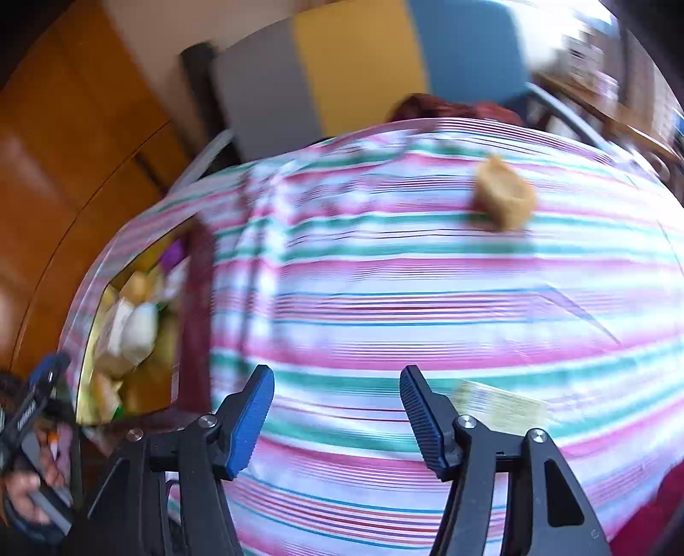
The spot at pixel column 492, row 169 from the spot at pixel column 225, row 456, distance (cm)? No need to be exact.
32 cm
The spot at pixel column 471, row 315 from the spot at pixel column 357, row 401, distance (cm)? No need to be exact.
12 cm
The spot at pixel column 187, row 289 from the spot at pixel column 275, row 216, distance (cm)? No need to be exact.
15 cm
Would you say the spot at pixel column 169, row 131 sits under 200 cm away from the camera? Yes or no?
yes
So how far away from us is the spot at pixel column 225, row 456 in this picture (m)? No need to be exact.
0.06 m
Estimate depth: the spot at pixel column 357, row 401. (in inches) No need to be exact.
7 in
